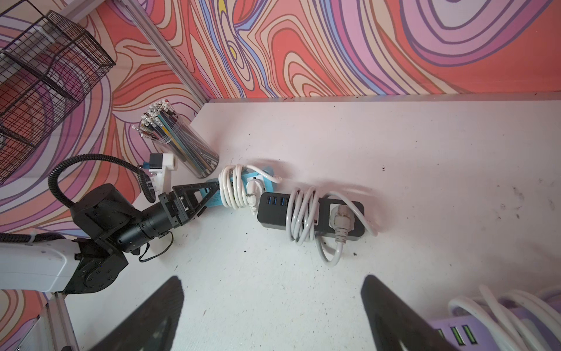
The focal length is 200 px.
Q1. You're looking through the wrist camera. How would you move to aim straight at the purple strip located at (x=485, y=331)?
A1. right 18.2 cm and down 9.7 cm

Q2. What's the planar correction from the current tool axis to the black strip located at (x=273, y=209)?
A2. right 0.2 cm and down 9.7 cm

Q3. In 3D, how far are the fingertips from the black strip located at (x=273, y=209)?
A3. 21.7 cm

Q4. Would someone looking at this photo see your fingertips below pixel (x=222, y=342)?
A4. no

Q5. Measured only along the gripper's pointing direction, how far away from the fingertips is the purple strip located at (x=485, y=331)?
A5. 3.3 cm

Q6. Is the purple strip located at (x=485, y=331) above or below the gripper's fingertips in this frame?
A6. below

